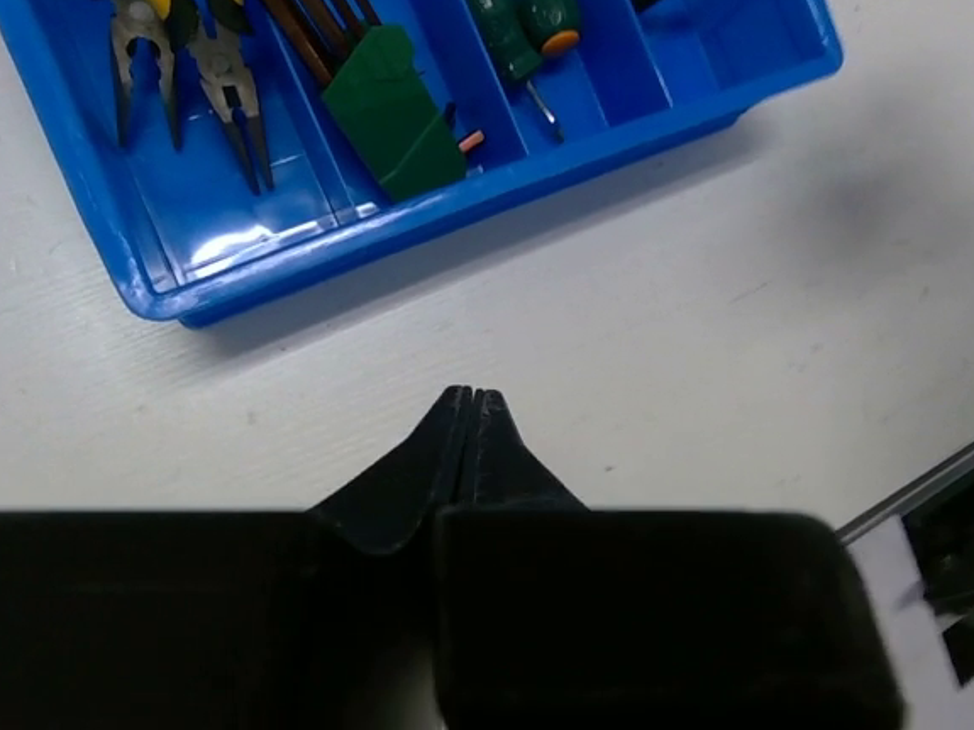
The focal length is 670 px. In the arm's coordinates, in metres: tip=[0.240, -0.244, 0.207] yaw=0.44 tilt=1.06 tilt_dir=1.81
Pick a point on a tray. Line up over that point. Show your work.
Tray: at (195, 248)
Where the gripper would land: (363, 415)
Error right in the picture ≈ -0.081 m
Error up in the picture ≈ 0.078 m
Picture right, in the arm's axes = (cos(yaw), sin(yaw)) = (cos(0.44), sin(0.44)) = (0.905, 0.426)
Picture up, in the arm's axes = (-sin(yaw), cos(yaw)) = (-0.426, 0.905)
Move = error right * picture right + error up * picture up = -0.081 * (0.905, 0.426) + 0.078 * (-0.426, 0.905) = (-0.107, 0.036) m
New position = tip + move = (0.240, -0.244) + (-0.107, 0.036) = (0.133, -0.208) m
Length of the move = sqrt((-0.107)^2 + 0.036^2) = 0.113 m
Already lined up (within 0.02 m)? 0.113 >= 0.02, so no
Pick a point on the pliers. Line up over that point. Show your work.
Pliers: at (158, 14)
Where the gripper would land: (363, 415)
Error right in the picture ≈ -0.094 m
Error up in the picture ≈ 0.158 m
Picture right, in the arm's axes = (cos(yaw), sin(yaw)) = (cos(0.44), sin(0.44)) = (0.905, 0.426)
Picture up, in the arm's axes = (-sin(yaw), cos(yaw)) = (-0.426, 0.905)
Move = error right * picture right + error up * picture up = -0.094 * (0.905, 0.426) + 0.158 * (-0.426, 0.905) = (-0.152, 0.103) m
New position = tip + move = (0.240, -0.244) + (-0.152, 0.103) = (0.088, -0.141) m
Length of the move = sqrt((-0.152)^2 + 0.103^2) = 0.184 m
Already lined up (within 0.02 m)? 0.184 >= 0.02, so no
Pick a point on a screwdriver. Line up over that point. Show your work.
Screwdriver: at (515, 60)
Where the gripper would land: (363, 415)
Error right in the picture ≈ 0.066 m
Error up in the picture ≈ 0.179 m
Picture right, in the arm's axes = (cos(yaw), sin(yaw)) = (cos(0.44), sin(0.44)) = (0.905, 0.426)
Picture up, in the arm's axes = (-sin(yaw), cos(yaw)) = (-0.426, 0.905)
Move = error right * picture right + error up * picture up = 0.066 * (0.905, 0.426) + 0.179 * (-0.426, 0.905) = (-0.017, 0.190) m
New position = tip + move = (0.240, -0.244) + (-0.017, 0.190) = (0.223, -0.054) m
Length of the move = sqrt((-0.017)^2 + 0.190^2) = 0.191 m
Already lined up (within 0.02 m)? 0.191 >= 0.02, so no
